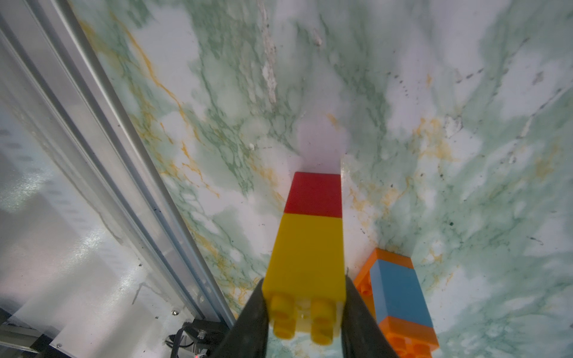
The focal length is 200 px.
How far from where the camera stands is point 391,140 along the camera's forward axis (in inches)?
4.68

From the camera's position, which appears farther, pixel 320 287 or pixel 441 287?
pixel 441 287

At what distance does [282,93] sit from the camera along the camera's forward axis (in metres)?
0.11

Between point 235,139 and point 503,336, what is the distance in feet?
1.08

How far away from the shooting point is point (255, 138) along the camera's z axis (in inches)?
5.10

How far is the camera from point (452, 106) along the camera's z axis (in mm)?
105

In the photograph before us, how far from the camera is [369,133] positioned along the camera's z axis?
118 mm

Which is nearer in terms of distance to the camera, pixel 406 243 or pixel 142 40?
pixel 142 40

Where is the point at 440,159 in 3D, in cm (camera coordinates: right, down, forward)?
(8.6, -0.9, 12.1)

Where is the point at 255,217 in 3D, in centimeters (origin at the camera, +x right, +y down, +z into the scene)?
(-3.5, 3.3, 16.7)

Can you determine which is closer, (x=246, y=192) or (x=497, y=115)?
(x=497, y=115)

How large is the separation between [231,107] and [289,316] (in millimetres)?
106

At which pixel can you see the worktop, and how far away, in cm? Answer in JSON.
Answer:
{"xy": [217, 78], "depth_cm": 11.3}

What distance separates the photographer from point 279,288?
0.246ft

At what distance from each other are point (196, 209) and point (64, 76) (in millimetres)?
113

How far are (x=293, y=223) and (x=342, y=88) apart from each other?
2.80 inches

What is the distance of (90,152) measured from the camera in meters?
0.15

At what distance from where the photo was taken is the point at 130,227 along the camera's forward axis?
0.20 m
